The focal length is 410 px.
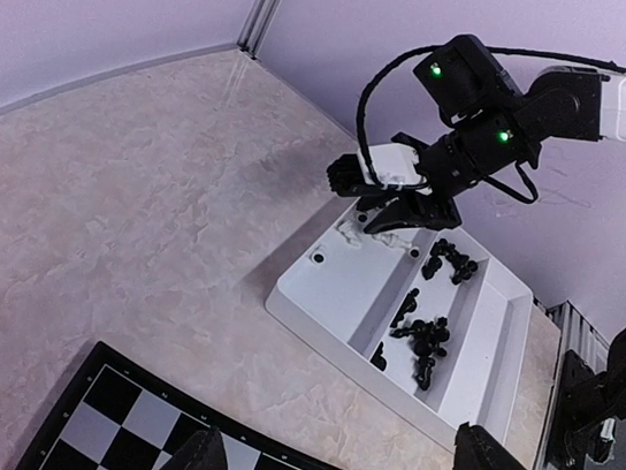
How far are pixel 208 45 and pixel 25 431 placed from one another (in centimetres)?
62.8

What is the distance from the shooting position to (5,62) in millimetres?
346

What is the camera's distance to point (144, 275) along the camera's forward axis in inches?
12.85

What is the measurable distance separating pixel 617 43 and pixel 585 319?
0.461 metres

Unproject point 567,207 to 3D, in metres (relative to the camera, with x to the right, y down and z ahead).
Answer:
(0.390, -0.045, 0.539)

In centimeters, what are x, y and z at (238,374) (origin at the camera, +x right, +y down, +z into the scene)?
(-6.0, 11.1, 30.9)

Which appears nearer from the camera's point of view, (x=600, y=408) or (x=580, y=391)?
(x=600, y=408)

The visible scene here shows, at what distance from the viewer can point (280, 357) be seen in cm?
33.5

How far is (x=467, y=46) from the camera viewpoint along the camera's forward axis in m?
0.304

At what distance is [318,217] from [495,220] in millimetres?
330

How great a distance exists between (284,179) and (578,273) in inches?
19.56

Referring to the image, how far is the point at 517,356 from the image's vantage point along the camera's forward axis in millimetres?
415

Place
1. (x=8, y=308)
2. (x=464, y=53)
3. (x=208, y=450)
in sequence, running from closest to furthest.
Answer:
1. (x=208, y=450)
2. (x=8, y=308)
3. (x=464, y=53)

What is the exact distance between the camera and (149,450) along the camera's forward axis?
0.229 meters

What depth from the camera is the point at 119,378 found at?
25.1cm

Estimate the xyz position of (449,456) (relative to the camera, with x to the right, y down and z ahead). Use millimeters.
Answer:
(128, 211, 332)

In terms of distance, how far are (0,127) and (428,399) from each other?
53.0 centimetres

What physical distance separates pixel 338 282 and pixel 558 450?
1.110 ft

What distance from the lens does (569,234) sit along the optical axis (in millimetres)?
554

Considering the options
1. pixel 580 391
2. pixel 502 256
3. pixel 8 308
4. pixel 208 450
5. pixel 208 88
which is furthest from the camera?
pixel 502 256

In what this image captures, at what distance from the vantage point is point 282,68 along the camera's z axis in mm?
698

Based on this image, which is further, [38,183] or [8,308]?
[38,183]

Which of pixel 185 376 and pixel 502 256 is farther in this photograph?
pixel 502 256
